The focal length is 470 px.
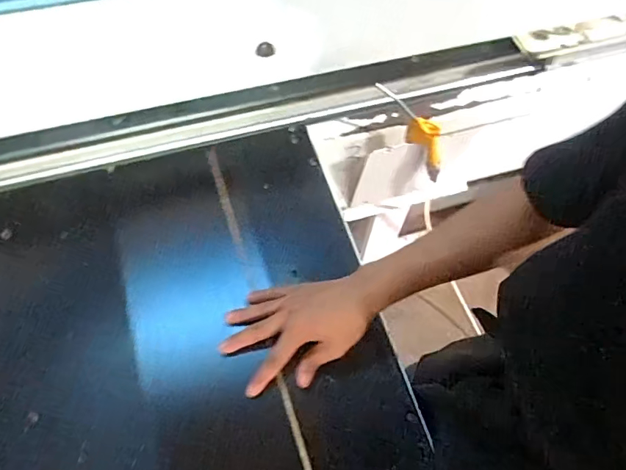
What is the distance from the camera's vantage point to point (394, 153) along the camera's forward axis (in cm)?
77.1

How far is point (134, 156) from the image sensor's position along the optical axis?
714 mm

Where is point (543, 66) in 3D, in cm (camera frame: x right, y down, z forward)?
(40.1, -29.4, 81.2)

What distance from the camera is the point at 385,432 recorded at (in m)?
0.529

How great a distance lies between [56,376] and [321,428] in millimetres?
324

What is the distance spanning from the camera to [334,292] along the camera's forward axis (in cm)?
53.9

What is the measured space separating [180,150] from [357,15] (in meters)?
0.325

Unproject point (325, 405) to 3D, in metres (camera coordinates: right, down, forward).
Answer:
(0.015, 0.197, 0.540)

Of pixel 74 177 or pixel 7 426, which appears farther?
pixel 74 177

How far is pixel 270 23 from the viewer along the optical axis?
1.742 feet

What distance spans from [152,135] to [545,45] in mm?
665

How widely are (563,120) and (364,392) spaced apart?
630 mm

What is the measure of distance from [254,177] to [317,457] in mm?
377

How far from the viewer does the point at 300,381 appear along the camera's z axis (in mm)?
535

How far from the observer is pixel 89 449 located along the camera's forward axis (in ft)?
1.691

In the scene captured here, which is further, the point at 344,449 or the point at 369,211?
the point at 369,211

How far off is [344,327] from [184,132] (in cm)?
40.9

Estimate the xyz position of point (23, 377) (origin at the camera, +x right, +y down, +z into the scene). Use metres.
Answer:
(-0.343, 0.169, 0.552)

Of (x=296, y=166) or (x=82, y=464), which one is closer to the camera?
(x=82, y=464)

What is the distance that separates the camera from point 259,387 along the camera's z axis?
0.528 metres

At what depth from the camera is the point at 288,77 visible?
0.603 metres

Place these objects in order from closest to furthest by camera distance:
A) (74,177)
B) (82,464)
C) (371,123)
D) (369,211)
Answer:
(82,464), (74,177), (371,123), (369,211)

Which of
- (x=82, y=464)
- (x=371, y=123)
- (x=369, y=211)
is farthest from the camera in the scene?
(x=369, y=211)
